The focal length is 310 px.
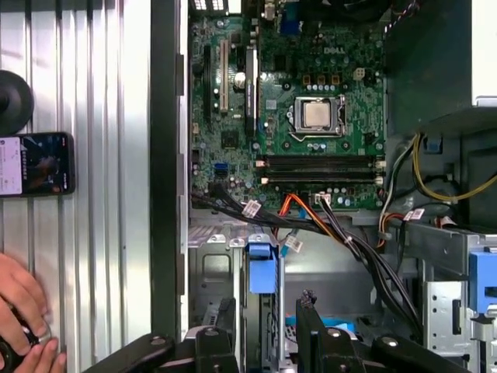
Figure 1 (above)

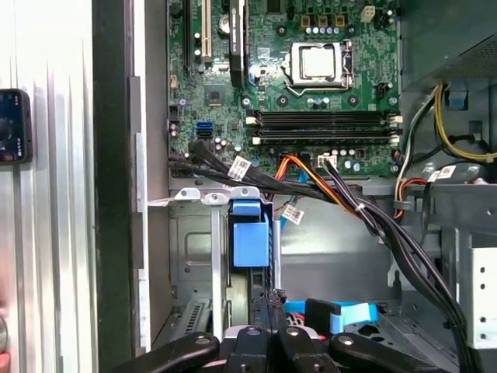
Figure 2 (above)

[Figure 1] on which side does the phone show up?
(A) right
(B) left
B

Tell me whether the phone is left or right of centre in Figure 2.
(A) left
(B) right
A

